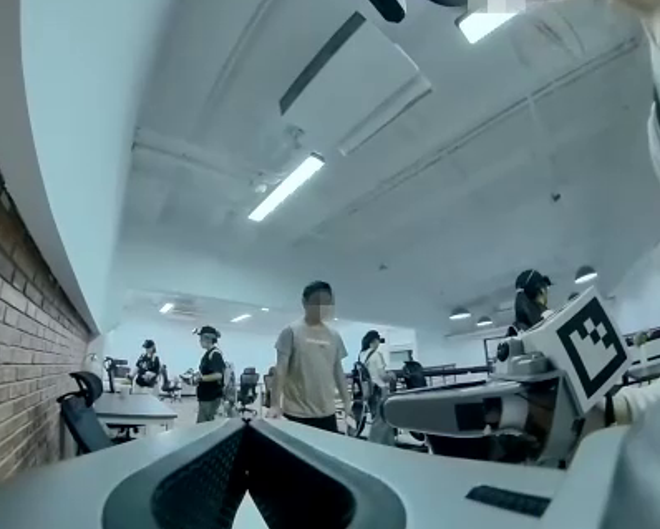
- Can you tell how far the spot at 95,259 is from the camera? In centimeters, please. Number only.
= 108.0
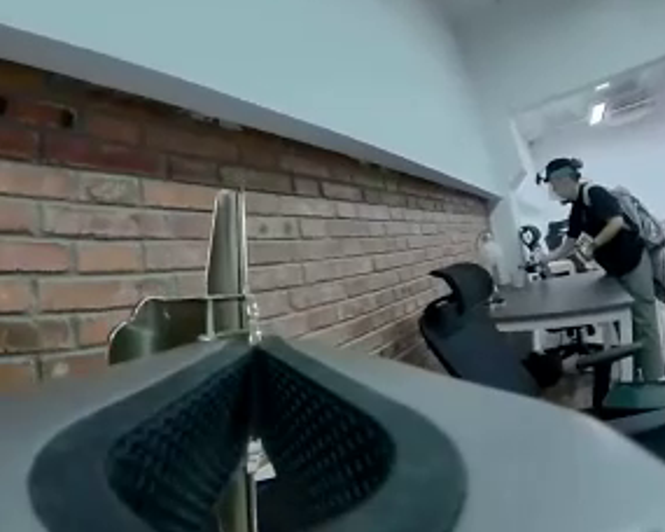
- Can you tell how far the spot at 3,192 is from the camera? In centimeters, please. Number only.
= 37.2
